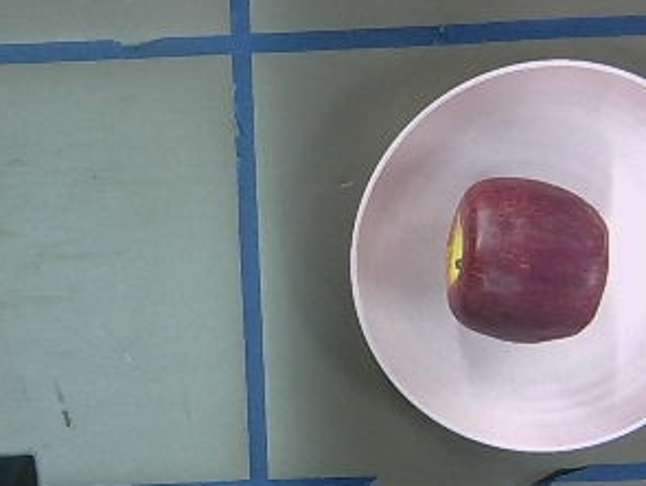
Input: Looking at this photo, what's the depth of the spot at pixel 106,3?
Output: 49.6 cm
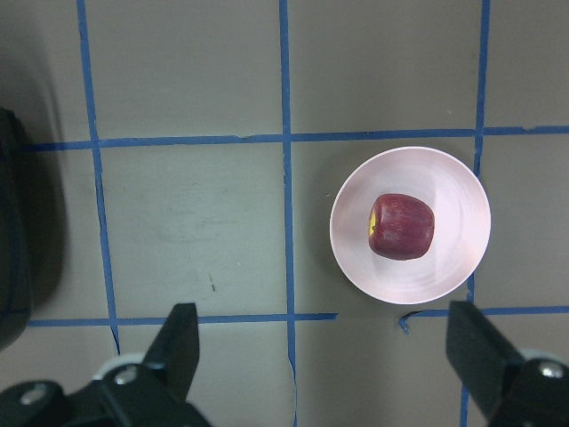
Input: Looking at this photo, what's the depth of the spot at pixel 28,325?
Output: 55.1 cm
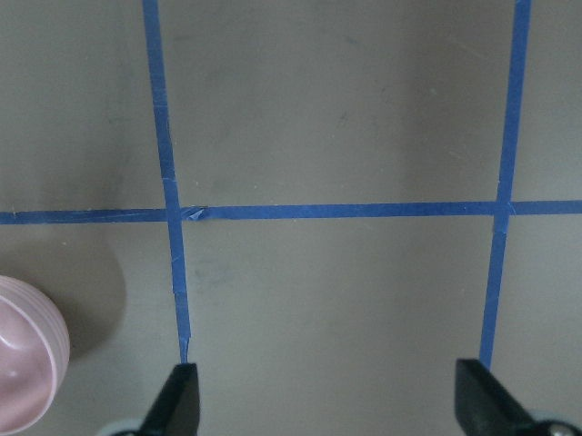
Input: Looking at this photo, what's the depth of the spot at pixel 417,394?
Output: 33.5 cm
